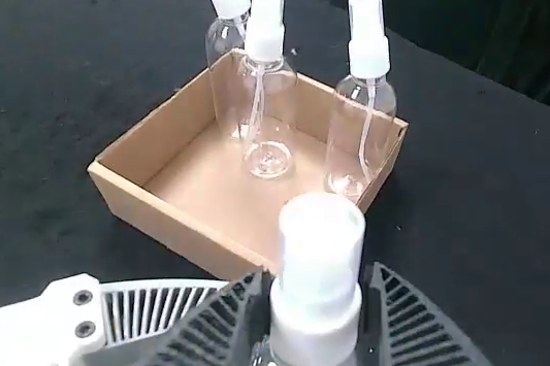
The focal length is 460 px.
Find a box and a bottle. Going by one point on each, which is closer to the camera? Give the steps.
Box: pixel (171, 178), depth ≈ 33.4 cm
Bottle: pixel (359, 140), depth ≈ 28.8 cm
Comparison: 28.8 < 33.4
Closer: bottle
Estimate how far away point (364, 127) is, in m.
0.28
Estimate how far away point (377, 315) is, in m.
0.11
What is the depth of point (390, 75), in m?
0.41
